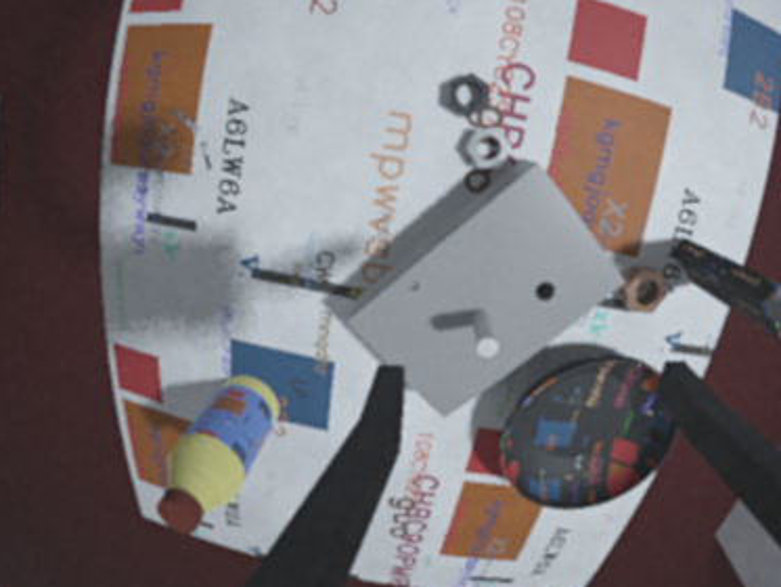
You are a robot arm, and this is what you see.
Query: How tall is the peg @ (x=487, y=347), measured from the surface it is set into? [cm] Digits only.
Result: 4.4
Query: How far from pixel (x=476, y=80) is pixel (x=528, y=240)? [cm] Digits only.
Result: 10.8
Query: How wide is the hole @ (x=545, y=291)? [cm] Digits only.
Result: 1.3
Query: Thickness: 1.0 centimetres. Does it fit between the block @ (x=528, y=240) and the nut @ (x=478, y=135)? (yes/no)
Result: No.
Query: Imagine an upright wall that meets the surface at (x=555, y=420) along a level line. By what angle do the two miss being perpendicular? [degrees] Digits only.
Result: 0
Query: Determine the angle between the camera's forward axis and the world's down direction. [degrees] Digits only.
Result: 20
